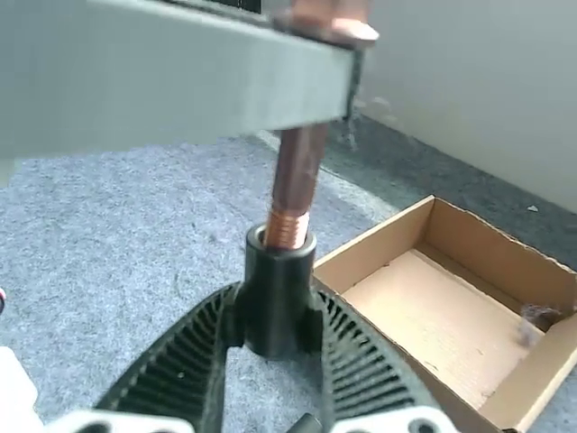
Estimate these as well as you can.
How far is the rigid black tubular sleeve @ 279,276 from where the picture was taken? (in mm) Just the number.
105

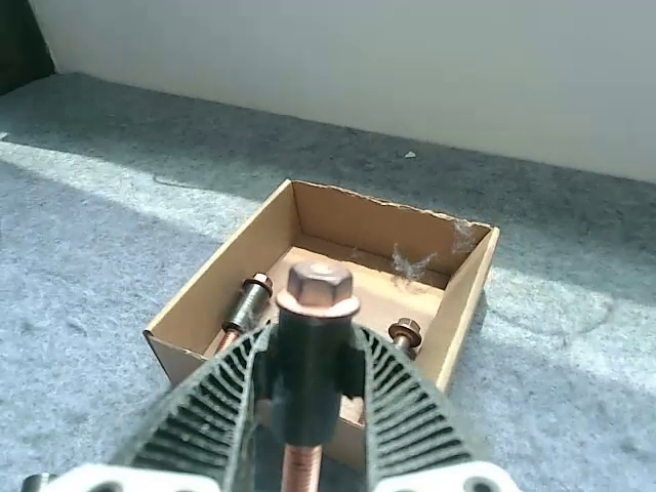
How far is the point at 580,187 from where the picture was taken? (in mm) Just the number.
399

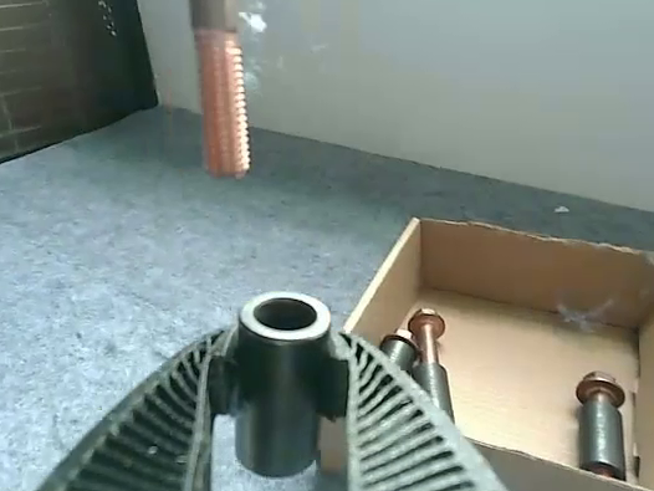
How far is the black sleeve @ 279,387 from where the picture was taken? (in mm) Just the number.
112

